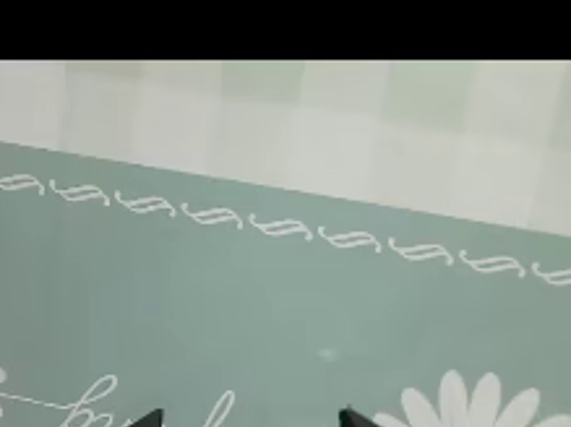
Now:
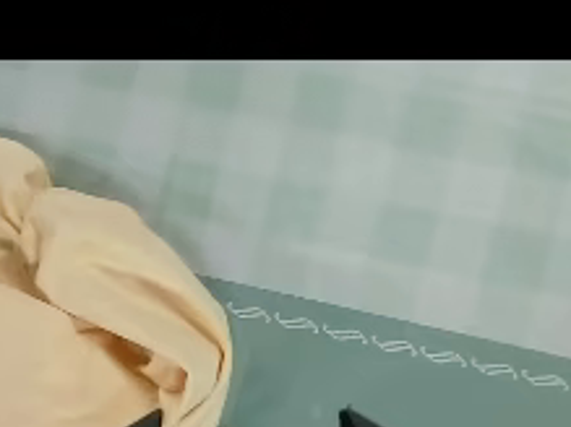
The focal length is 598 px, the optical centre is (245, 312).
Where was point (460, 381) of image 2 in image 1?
[516, 295]
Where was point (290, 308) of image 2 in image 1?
[271, 208]
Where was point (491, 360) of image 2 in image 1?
[562, 262]
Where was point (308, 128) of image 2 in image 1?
out of view
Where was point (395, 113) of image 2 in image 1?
out of view
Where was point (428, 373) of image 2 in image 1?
[471, 287]
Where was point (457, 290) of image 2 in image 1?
[512, 163]
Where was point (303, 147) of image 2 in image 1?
out of view
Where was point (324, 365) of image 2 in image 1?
[323, 286]
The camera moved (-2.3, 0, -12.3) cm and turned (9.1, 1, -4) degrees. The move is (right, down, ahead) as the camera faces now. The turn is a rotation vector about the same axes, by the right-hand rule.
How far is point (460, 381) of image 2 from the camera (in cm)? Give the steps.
Match in image 1: (516, 295)
Lens distortion: small
Without the rotation = (516, 295) rotated by (-9.1, -1, 4) degrees = (504, 409)
Shift in x = 504 - 460 = 44 px
Pixels from centre = 504 - 245 = 259 px
Depth = (focal length · move right - pixels from centre · move ahead) / shift = (598 · (-2.3) - 259 · (-12.3)) / 44 = (-1375.4 - (-3185.7)) / 44 = 1810.3 / 44 = 41.1 cm
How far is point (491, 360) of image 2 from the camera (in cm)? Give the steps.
Match in image 1: (562, 262)
Lens distortion: small
Without the rotation = (562, 262) rotated by (-9.1, -1, 4) degrees = (549, 379)
Shift in x = 549 - 491 = 58 px
Pixels from centre = 549 - 245 = 304 px
Depth = (focal length · move right - pixels from centre · move ahead) / shift = (598 · (-2.3) - 304 · (-12.3)) / 58 = (-1375.4 - (-3739.2)) / 58 = 2363.8 / 58 = 40.8 cm
